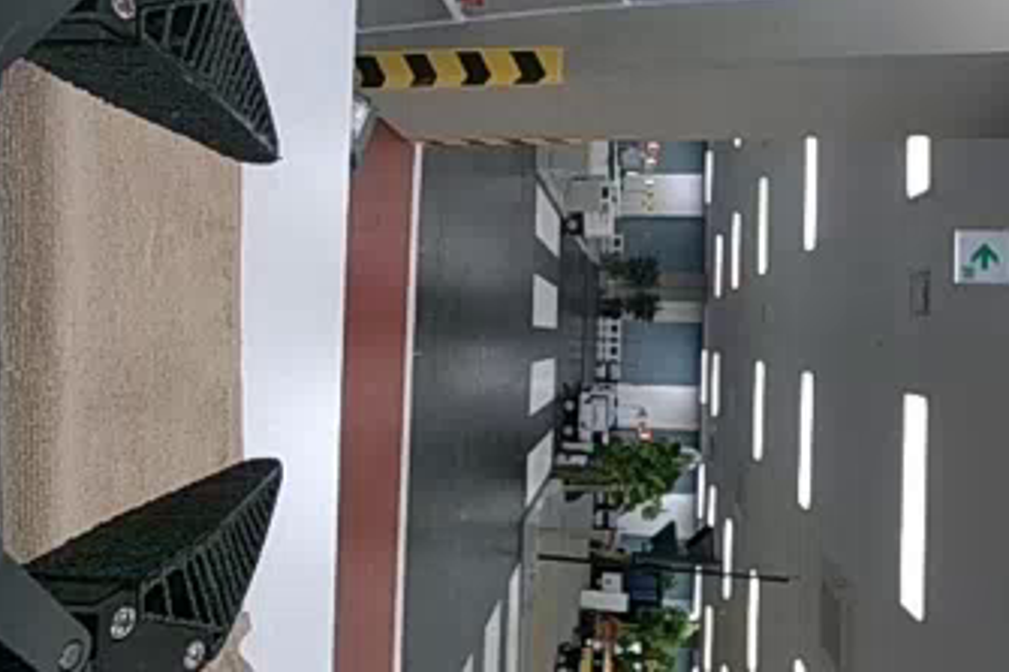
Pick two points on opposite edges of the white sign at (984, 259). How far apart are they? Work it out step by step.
Real size ≈ 23.0 cm
Opposite edges: (984, 230), (984, 284)
Size in pixels = 284 − 230 = 54 px
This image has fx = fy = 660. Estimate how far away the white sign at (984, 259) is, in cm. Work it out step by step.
Distance from the camera = focal length × real size / size in pixels = 660 × 23.0 / 54 = 281.1 cm
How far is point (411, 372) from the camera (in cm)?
323.6
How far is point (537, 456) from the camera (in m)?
7.131
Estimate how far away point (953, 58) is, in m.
1.967
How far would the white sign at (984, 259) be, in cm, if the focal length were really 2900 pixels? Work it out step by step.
Distance from the camera = focal length × real size / size in pixels = 2900 × 23.0 / 54 = 1235.2 cm
